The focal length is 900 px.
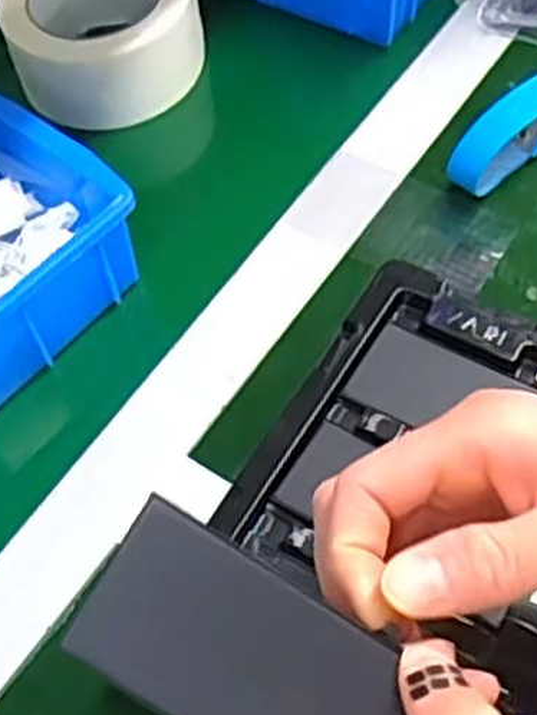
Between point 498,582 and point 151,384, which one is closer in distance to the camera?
point 498,582

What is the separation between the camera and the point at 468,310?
0.405 meters

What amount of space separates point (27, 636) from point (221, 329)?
0.169m

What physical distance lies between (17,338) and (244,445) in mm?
115

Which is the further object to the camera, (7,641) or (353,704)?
(7,641)

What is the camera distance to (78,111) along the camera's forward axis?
51.7 centimetres

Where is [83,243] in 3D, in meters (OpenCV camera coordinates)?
(-0.085, -0.052, 0.416)

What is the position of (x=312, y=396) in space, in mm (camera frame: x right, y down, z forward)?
(19, 17, 396)

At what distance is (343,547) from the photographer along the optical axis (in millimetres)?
246

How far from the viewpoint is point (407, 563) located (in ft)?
0.769

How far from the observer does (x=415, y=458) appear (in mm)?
249

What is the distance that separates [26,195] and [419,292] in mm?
209

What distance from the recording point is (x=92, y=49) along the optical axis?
491 millimetres

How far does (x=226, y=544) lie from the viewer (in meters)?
0.227

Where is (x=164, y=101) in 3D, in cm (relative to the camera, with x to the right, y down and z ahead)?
(-6.0, -14.6, 52.1)

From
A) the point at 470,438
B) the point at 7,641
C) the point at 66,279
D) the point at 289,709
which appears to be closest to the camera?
the point at 289,709

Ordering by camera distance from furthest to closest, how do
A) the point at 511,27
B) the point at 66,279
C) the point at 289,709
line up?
the point at 511,27 > the point at 66,279 > the point at 289,709

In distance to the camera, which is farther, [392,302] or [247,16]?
[247,16]

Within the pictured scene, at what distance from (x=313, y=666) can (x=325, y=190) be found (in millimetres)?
312

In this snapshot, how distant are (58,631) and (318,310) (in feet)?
0.641

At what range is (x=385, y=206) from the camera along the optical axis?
475 millimetres

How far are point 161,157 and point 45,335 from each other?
0.185m

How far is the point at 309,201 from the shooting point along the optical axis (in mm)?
486
